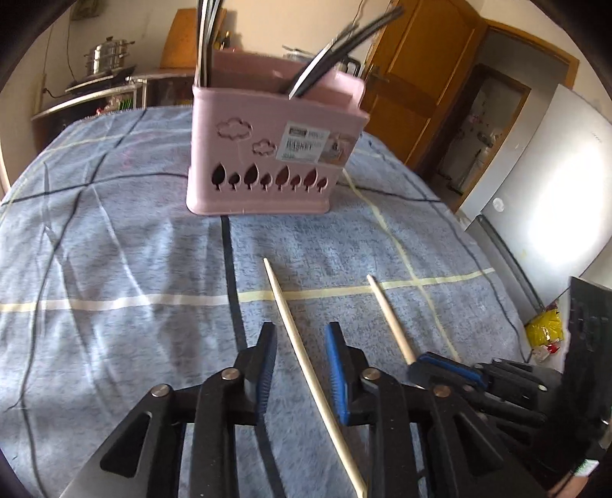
Measured from the camera, the farther of the spot at 396,220 and the spot at 350,269 is the spot at 396,220.
The spot at 492,236 is farther from the camera than the spot at 282,286 by 543 millimeters.
The range from the camera to the spot at 207,343 is 125 millimeters.
